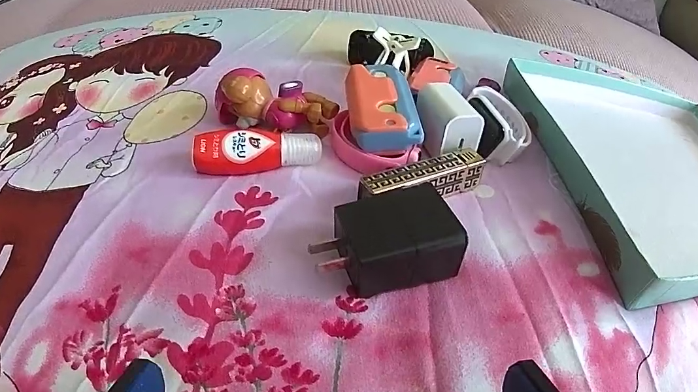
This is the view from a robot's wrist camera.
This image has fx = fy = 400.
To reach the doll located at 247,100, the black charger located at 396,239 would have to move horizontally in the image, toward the left.
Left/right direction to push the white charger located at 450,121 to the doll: left.
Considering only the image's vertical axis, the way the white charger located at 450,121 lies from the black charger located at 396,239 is up.
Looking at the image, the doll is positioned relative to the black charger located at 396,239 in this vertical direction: up.
